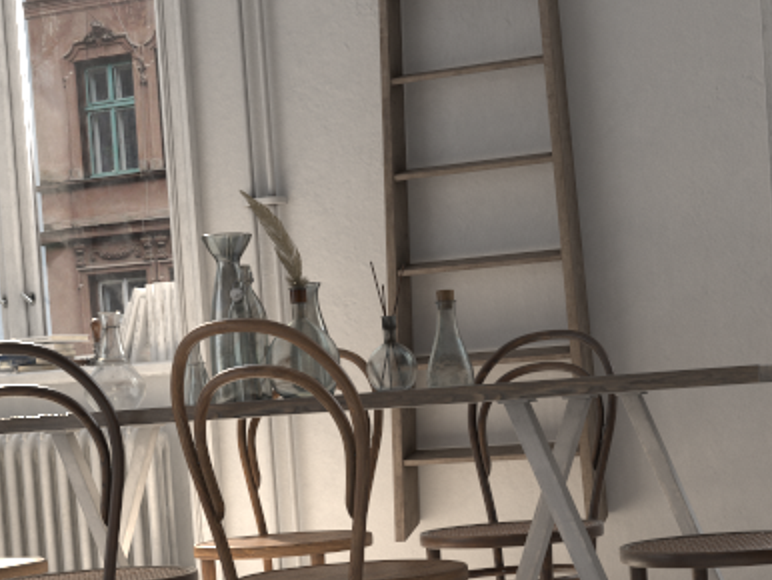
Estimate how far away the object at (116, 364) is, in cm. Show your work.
Edges: (91, 318), (137, 406)
Physical size ≈ 21.5 cm
Size in pixels = √((137 − 91)² + (406 − 318)²) = 99 px
Focal length ≈ 1770 px
Depth = focal length × physical size / size in pixels = 1770 × 21.5 / 99 = 384.4 cm
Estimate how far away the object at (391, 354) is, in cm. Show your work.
Edges: (395, 288), (390, 390)
Physical size ≈ 21.4 cm
Size in pixels = √((395 − 390)² + (390 − 288)²) = 102 px
Depth = focal length × physical size / size in pixels = 1770 × 21.4 / 102 = 371.4 cm
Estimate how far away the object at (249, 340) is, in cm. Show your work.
Edges: (247, 266), (254, 400)
Physical size ≈ 29.2 cm
Size in pixels = √((254 − 247)² + (400 − 266)²) = 134 px
Depth = focal length × physical size / size in pixels = 1770 × 29.2 / 134 = 385.7 cm
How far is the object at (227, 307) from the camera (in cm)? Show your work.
Edges: (227, 232), (236, 401)
Physical size ≈ 38.2 cm
Size in pixels = √((236 − 227)² + (401 − 232)²) = 169 px
Depth = focal length × physical size / size in pixels = 1770 × 38.2 / 169 = 400.1 cm
